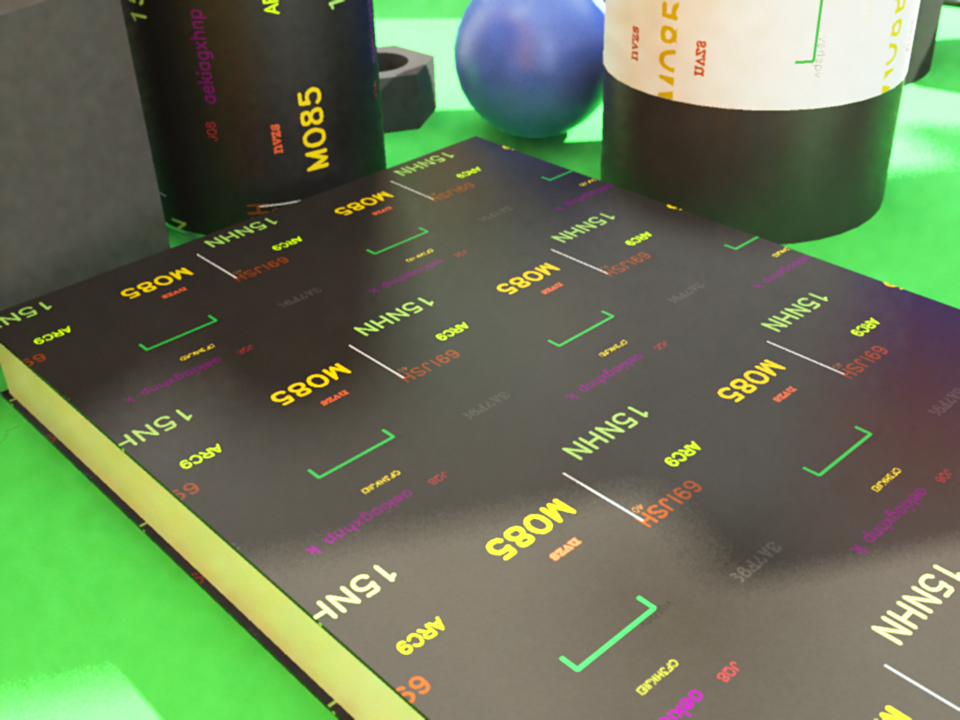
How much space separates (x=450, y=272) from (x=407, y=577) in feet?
0.337

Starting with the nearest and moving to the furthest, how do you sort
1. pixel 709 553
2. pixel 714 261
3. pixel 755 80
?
pixel 709 553
pixel 714 261
pixel 755 80

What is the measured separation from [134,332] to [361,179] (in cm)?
9.2

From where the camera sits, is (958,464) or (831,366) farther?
(831,366)

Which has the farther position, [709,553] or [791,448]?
[791,448]

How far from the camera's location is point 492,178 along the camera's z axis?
30.6cm

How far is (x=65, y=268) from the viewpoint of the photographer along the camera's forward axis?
0.930 feet

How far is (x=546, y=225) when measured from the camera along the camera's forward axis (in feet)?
0.916

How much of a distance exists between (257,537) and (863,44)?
0.205 m

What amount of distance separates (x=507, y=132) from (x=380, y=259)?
13.1cm

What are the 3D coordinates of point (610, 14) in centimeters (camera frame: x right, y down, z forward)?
(3.7, -9.9, 31.3)

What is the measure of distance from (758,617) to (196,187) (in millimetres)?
210

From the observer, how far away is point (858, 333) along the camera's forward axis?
0.230m

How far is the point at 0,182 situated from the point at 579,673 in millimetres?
187

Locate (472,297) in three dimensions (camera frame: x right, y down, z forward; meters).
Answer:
(-0.002, -0.014, 0.248)

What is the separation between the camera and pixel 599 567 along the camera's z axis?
0.567 ft

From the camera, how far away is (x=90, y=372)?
22.6 cm

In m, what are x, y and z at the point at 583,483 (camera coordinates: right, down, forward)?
(0.018, 0.022, 0.191)

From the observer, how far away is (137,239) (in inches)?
11.97

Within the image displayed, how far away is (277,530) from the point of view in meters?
0.183

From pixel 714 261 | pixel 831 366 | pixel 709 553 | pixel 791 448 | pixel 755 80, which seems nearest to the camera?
pixel 709 553

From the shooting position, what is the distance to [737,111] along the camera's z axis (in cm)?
29.3
